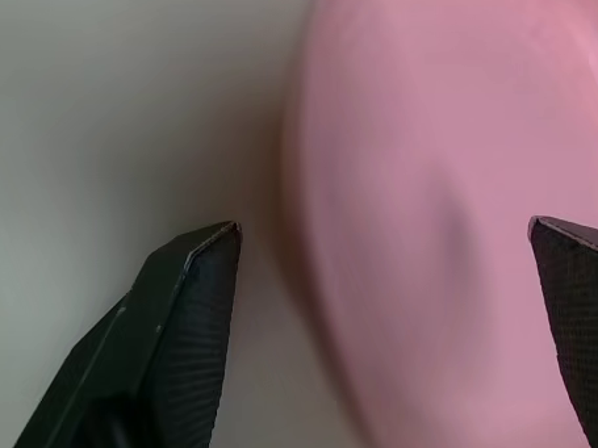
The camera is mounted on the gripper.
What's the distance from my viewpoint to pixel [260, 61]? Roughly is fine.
The camera is 117 millimetres from pixel [260, 61].
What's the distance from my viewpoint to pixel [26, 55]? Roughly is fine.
The camera is 90 millimetres from pixel [26, 55].
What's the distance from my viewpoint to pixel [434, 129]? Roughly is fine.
The camera is 146 millimetres from pixel [434, 129].
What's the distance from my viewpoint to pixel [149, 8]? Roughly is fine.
The camera is 105 millimetres from pixel [149, 8].
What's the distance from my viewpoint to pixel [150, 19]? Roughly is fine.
The camera is 105 millimetres from pixel [150, 19].
